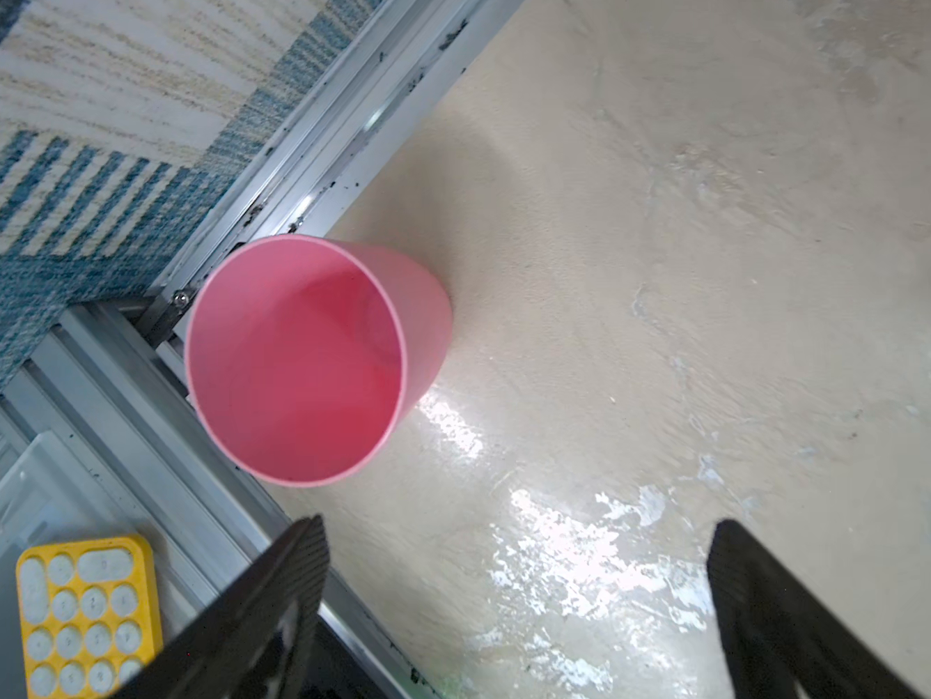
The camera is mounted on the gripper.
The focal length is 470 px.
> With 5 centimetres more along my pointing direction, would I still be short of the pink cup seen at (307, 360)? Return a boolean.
true
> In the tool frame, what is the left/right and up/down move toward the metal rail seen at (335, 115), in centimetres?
The gripper should go 11.6 centimetres left and 4.2 centimetres up.
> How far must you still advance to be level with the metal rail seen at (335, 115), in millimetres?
246 millimetres along the approach axis.
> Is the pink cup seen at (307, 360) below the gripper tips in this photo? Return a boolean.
False.
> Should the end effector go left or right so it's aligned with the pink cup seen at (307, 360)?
I'd say left.
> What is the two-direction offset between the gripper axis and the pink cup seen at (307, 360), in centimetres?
The sideways and vertical offset from the gripper's axis to the pink cup seen at (307, 360) is 9.7 centimetres left and 3.9 centimetres down.
